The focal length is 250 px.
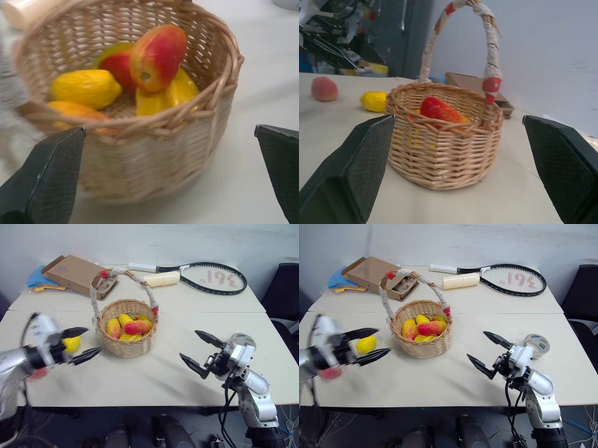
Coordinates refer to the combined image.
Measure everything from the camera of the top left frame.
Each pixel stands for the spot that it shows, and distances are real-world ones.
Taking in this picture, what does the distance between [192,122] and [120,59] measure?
0.471 feet

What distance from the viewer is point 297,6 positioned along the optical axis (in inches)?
17.20

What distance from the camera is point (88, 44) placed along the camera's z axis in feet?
0.976

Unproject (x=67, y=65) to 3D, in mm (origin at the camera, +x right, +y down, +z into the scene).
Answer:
(-96, -54, 290)

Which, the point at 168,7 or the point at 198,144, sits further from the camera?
the point at 168,7

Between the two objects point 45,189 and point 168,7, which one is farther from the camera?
point 168,7

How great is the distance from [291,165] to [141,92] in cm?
17.3

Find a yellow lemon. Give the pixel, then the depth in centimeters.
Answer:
(86, 87), 25.6 centimeters

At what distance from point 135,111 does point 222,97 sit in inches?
4.85

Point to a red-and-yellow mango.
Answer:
(156,58)

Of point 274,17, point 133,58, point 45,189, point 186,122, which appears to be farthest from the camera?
point 274,17

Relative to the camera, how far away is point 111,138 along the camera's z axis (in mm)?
137

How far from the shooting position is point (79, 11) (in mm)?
275

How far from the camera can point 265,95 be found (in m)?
0.299

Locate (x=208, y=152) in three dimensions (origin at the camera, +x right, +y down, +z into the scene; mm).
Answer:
(48, 33, 205)

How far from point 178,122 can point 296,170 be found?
0.076 meters

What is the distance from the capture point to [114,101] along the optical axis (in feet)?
0.893

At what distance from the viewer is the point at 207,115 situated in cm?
15.6

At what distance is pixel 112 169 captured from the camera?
0.155 meters
